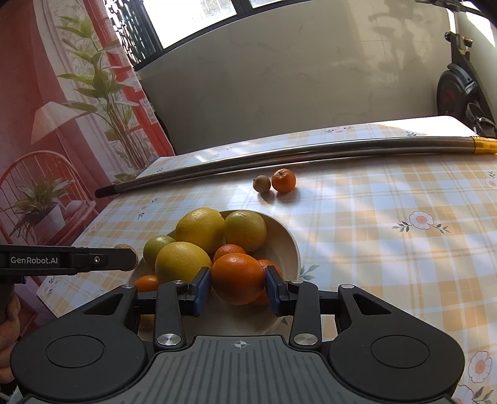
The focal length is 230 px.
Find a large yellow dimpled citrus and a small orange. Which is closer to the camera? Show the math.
Large yellow dimpled citrus: at (180, 260), depth ≈ 20.6 cm
Small orange: at (283, 180), depth ≈ 32.2 cm
Depths: 20.6 < 32.2
Closer: large yellow dimpled citrus
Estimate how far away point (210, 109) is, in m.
1.565
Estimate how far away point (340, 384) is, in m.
0.038
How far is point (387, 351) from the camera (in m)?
0.045
